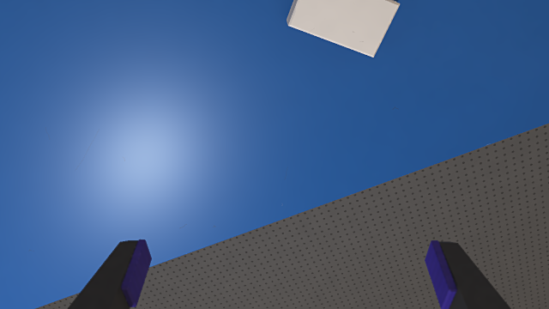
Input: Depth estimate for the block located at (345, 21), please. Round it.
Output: about 11 inches
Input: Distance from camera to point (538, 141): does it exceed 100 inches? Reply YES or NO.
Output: NO
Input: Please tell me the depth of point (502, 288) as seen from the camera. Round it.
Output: about 68 inches
